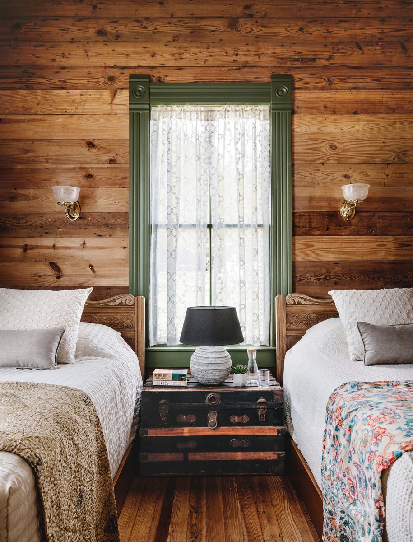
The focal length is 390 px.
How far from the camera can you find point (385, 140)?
275 centimetres

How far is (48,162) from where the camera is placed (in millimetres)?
2730

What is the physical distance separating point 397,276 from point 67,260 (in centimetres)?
228

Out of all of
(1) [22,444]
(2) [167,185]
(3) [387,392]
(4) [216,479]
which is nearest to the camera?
(1) [22,444]

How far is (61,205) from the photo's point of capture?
2.72m

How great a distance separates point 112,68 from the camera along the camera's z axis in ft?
9.02

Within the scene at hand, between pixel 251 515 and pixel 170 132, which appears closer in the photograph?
pixel 251 515

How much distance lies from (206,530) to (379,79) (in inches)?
116

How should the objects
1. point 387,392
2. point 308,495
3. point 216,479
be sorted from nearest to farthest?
point 387,392, point 308,495, point 216,479

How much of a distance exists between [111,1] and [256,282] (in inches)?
86.5

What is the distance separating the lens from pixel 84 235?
2.73m

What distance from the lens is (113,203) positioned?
2.74 meters

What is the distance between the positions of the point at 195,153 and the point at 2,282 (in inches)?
63.0

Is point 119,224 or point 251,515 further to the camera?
point 119,224

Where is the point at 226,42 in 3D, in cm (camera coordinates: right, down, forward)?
(14, -159, 275)

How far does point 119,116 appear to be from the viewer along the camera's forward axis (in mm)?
2746

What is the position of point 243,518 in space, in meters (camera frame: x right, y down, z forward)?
(0.17, 1.14, 1.82)

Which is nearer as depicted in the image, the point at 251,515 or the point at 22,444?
the point at 22,444

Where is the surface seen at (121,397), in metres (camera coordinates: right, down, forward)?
(-0.43, 0.64, 1.98)

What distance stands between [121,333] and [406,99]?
8.38ft

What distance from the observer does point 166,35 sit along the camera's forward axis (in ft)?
9.01

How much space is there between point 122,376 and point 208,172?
146cm

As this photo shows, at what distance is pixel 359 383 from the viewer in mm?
1597
